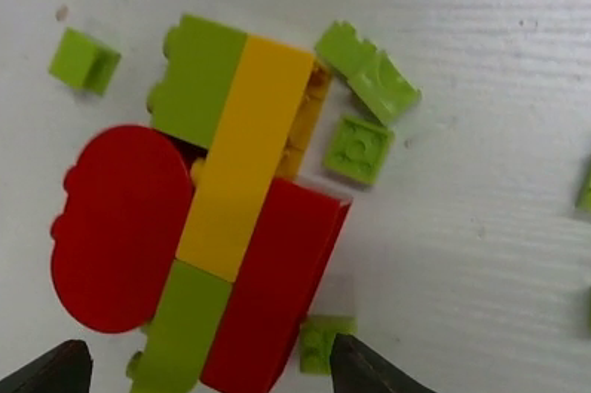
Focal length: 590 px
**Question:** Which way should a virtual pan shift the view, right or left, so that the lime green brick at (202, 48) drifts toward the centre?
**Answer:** Left

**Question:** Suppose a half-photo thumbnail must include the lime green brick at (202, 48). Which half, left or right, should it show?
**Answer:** Left

